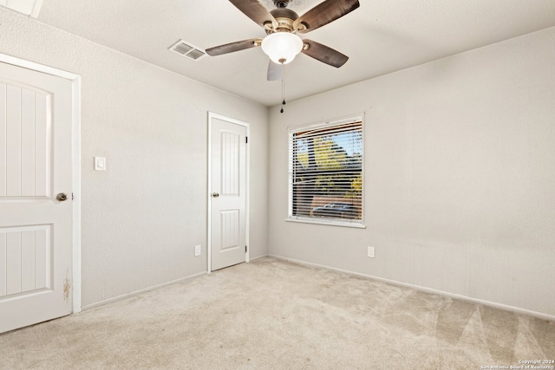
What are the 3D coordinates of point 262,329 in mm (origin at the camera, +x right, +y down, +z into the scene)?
(-120, 1145, 2141)

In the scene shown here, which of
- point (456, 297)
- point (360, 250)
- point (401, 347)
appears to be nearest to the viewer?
point (401, 347)

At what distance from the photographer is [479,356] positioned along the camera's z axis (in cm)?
181

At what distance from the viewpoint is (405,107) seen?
3098 millimetres

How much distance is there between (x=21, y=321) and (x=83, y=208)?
956 millimetres

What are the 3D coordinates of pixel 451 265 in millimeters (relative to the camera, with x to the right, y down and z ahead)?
(1790, 830, 2787)

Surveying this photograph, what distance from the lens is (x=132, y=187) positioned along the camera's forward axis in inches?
111

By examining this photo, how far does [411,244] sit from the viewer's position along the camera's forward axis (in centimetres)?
305

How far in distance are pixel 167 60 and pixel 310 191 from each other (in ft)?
8.09

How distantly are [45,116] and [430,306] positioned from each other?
3824mm

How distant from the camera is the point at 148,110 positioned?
2947 millimetres

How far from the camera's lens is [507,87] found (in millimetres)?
2508

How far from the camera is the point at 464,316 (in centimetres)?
236

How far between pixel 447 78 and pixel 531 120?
32.9 inches

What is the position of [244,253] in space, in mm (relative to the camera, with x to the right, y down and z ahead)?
(-502, 1030, 4070)

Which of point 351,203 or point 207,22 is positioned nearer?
point 207,22

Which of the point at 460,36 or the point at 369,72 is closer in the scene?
the point at 460,36

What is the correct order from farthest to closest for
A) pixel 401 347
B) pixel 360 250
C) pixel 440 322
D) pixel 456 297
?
pixel 360 250 > pixel 456 297 > pixel 440 322 > pixel 401 347

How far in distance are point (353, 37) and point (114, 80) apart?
2325mm

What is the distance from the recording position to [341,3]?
61.3 inches

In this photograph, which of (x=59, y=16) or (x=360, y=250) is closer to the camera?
(x=59, y=16)

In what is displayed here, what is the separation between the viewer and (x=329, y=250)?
371 cm

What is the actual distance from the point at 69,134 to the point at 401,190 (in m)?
3.38
